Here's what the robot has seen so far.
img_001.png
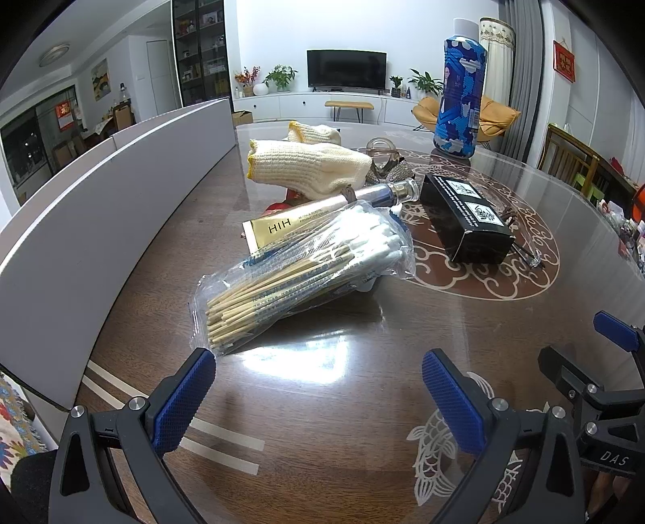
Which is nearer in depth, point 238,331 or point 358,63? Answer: Point 238,331
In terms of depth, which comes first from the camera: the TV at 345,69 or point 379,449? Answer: Point 379,449
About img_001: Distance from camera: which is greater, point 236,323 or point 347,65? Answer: Point 347,65
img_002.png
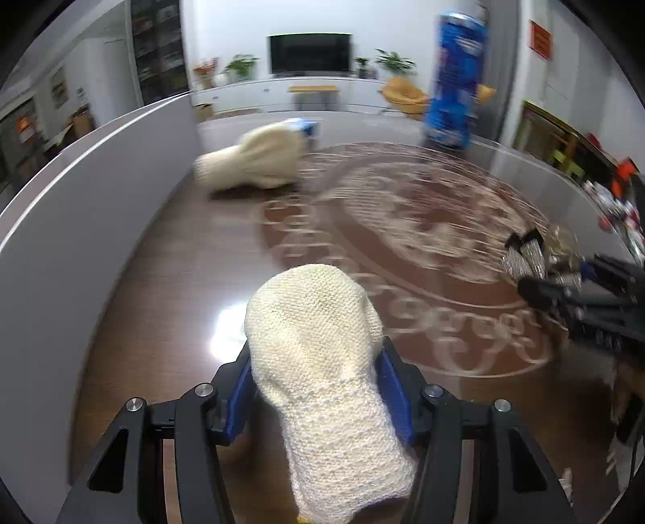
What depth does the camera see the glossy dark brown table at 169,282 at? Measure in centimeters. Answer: 16.4 cm
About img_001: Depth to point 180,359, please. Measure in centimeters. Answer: 12.7 cm
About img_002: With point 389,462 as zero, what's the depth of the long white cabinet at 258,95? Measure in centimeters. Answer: 196.9 cm
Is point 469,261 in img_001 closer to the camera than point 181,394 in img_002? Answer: Nope
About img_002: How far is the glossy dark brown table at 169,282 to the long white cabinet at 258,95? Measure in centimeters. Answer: 268.6 cm
